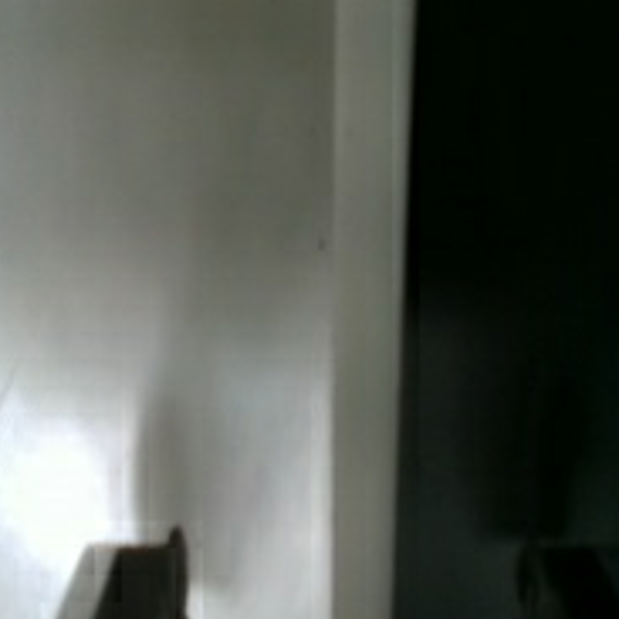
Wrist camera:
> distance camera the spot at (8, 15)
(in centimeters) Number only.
8.5
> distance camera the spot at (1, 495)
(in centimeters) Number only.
10.3
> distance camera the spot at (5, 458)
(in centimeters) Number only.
10.1
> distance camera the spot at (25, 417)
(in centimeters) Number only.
9.9
